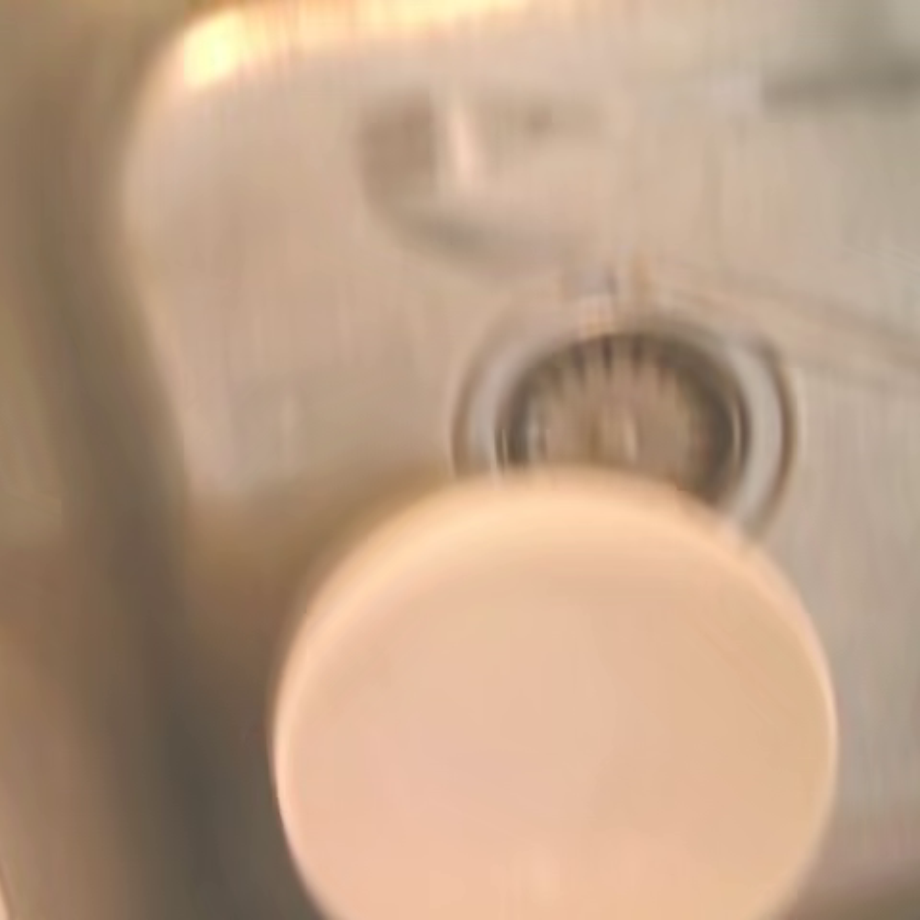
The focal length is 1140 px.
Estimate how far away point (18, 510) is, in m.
0.38
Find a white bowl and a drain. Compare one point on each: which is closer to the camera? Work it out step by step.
White bowl: pixel (556, 700), depth ≈ 30.5 cm
Drain: pixel (633, 413), depth ≈ 38.7 cm
Comparison: 30.5 < 38.7
Closer to the camera: white bowl
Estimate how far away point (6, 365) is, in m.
0.38
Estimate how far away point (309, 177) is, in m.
0.38
